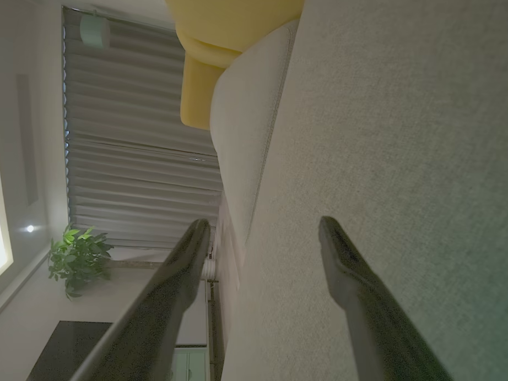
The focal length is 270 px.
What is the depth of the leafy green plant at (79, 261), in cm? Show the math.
Actual size ≈ 77.4 cm
Endpoints: (75, 296), (83, 230)
Apparent size = √((83 − 75)² + (296 − 230)²) = 66 px
Distance = focal length × actual size ÷ apparent size = 270 × 77.4 ÷ 66 = 316.6 cm
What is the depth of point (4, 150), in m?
2.714
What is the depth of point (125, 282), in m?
3.428
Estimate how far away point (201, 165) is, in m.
3.811
